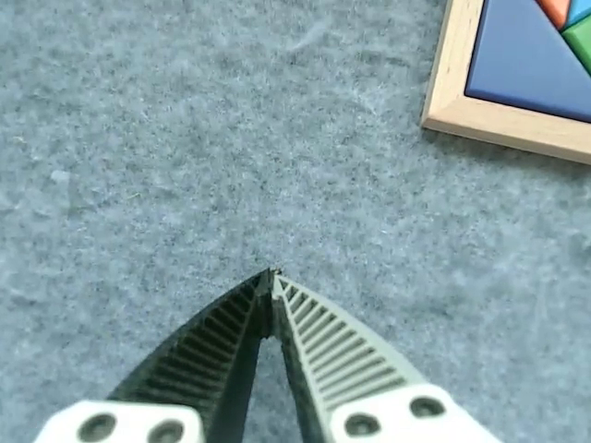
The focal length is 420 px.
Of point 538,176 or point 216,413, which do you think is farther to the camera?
point 538,176

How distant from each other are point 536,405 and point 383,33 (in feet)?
0.42

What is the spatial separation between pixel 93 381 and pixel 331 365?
0.09 meters

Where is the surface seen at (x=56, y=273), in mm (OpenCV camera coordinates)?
(-77, 17, 136)

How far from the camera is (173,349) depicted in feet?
0.30

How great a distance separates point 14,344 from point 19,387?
0.01 m

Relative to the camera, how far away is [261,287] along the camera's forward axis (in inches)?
4.72

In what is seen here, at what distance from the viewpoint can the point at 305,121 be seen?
138mm

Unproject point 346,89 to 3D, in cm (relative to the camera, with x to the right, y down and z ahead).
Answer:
(1.7, -4.4, 13.8)

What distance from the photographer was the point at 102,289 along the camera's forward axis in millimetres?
135

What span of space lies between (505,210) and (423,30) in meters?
0.07

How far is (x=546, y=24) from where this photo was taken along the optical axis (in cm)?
12.9

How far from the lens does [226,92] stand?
13.9 centimetres

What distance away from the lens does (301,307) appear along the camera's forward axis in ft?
0.36

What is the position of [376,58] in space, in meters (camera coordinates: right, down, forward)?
(0.027, -0.054, 0.139)

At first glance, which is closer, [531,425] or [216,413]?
[216,413]

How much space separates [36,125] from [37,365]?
0.08 meters

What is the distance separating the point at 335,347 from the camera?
94 millimetres

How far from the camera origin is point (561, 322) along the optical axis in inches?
5.08

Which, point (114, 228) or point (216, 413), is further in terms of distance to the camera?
point (114, 228)

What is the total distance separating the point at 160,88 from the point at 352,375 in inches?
4.32
